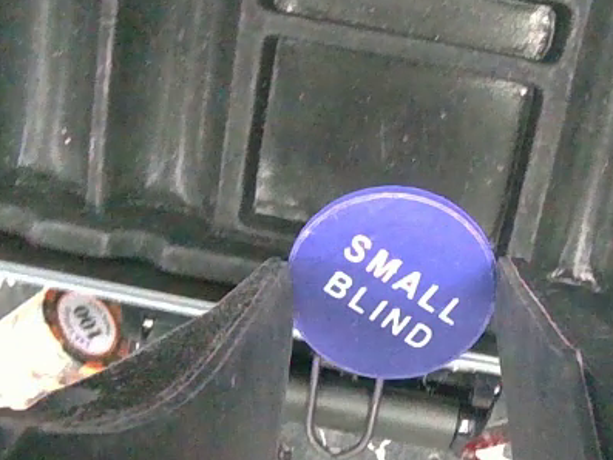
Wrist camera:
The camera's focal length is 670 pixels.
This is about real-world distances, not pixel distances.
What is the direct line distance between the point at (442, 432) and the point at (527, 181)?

103 mm.

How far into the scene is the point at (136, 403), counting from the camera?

75 mm.

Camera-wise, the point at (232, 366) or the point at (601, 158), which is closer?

The point at (232, 366).

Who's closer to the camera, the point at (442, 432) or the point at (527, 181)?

The point at (527, 181).

